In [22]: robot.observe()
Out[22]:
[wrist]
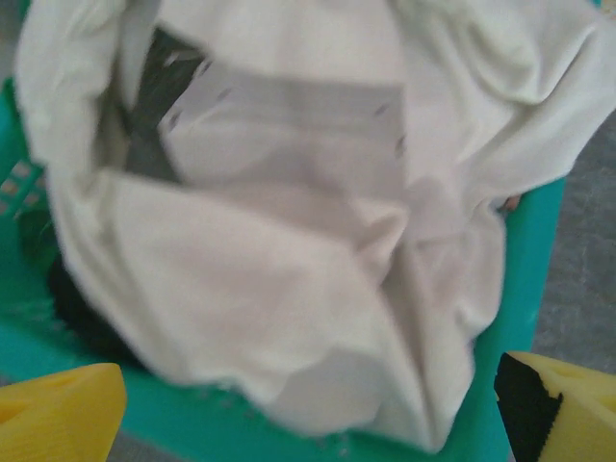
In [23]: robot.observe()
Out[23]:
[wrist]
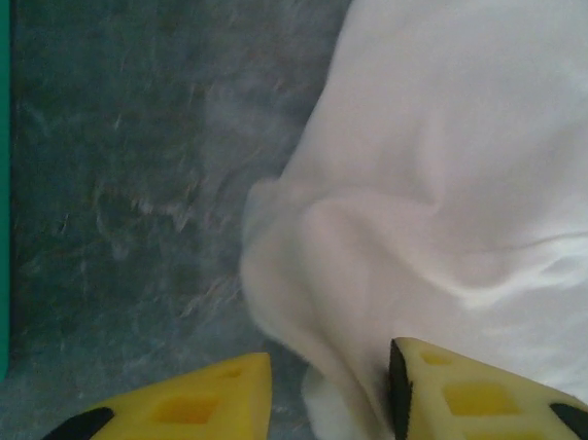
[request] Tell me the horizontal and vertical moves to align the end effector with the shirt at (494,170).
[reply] 59 millimeters right and 22 millimeters up.
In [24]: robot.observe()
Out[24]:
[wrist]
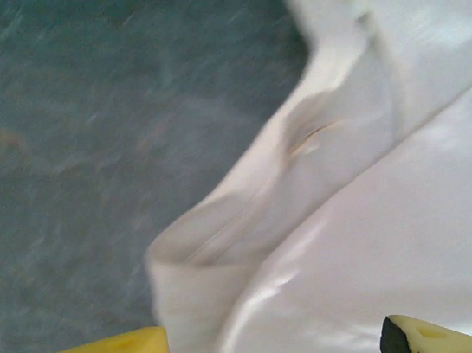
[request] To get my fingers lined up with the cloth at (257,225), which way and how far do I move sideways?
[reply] 8 millimeters left.
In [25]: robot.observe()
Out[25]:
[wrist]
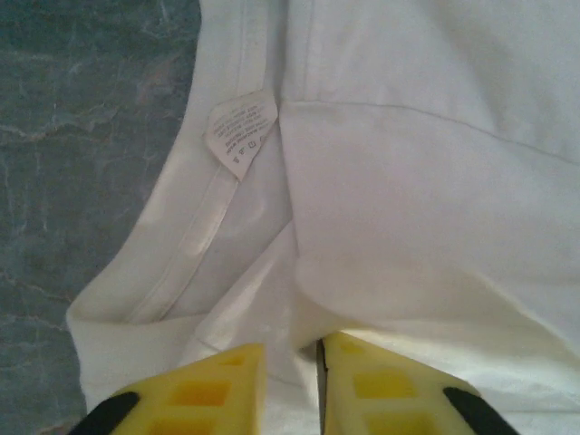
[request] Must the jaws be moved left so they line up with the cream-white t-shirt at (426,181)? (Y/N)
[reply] N.
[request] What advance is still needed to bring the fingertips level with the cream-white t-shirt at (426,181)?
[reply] 66 millimeters.
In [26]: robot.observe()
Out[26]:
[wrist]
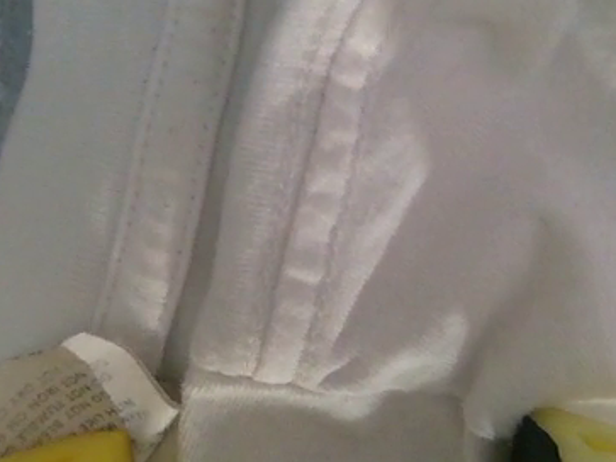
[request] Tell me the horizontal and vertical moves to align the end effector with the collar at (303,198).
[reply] 3 millimeters left and 34 millimeters up.
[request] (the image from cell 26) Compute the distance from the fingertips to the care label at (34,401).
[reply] 39 millimeters.
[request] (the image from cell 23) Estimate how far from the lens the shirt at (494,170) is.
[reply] 145 millimeters.
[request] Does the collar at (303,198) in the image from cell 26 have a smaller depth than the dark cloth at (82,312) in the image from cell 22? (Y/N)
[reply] Y.
